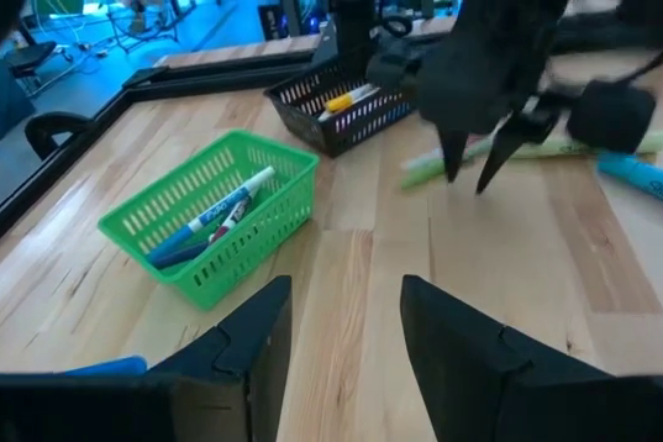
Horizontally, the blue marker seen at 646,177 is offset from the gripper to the right.
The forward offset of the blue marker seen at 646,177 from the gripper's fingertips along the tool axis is 0.194 m.
